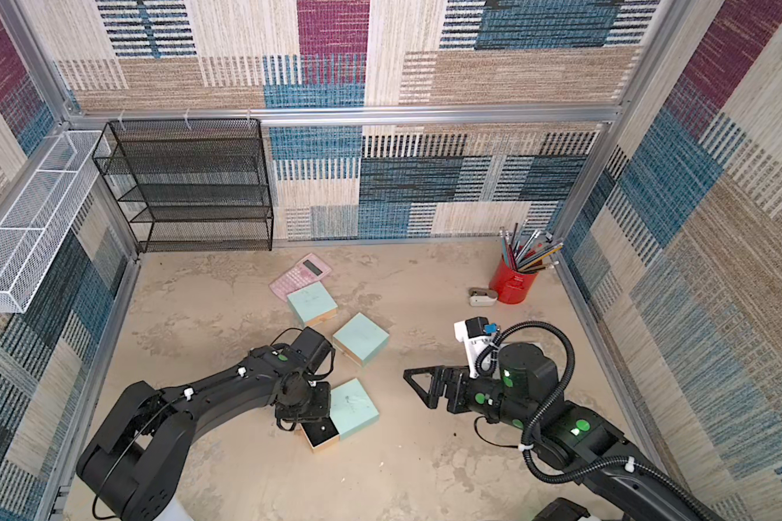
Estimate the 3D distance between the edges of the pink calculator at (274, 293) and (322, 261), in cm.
15.5
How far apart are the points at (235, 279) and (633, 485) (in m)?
0.914
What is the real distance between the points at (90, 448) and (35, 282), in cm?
36.3
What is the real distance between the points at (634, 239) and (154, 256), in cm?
116.9
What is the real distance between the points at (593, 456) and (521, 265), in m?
0.620
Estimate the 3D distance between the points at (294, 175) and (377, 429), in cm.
63.4
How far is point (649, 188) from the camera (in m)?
0.907
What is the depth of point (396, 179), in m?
1.124
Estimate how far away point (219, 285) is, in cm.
114.8
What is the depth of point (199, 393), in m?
0.524
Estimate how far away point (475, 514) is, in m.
0.800
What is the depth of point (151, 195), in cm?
113.3
